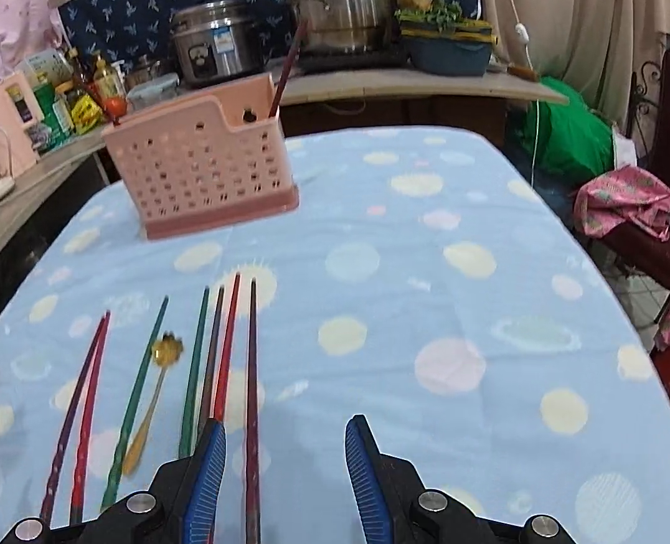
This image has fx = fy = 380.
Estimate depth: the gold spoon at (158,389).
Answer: about 0.253 metres
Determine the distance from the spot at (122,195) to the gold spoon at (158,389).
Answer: about 0.440 metres
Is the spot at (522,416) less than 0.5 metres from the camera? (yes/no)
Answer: yes
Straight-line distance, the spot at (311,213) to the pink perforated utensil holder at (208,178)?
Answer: about 0.114 metres
